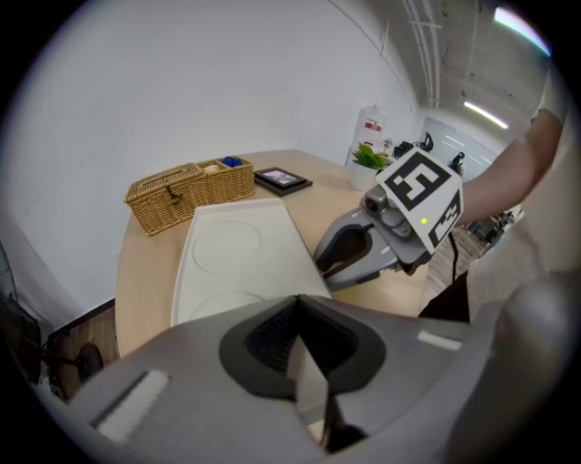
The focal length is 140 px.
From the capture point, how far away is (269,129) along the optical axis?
2.480 feet

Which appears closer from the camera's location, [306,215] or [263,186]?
[306,215]

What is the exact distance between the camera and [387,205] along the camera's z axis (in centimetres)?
13.5

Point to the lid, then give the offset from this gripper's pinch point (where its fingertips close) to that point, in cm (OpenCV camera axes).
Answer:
[231,264], offset (-7.1, -1.8, 2.4)

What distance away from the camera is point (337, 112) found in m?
0.96

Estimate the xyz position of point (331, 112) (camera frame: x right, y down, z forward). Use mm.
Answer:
(335, -1017, 932)

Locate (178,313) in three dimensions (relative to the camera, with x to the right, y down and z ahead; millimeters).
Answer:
(-98, 71, 86)

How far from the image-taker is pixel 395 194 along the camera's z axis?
0.12m

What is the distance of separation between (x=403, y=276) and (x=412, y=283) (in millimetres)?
24

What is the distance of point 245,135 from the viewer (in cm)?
69.6

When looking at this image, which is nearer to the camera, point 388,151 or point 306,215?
point 306,215

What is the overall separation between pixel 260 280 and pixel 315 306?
60mm

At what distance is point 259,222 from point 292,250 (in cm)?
6.4

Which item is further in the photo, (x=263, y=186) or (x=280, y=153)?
(x=280, y=153)

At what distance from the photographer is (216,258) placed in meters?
0.14

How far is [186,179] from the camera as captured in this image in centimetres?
23.3

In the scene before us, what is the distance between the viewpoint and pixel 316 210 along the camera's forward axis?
0.35 metres

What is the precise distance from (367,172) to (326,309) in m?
0.50
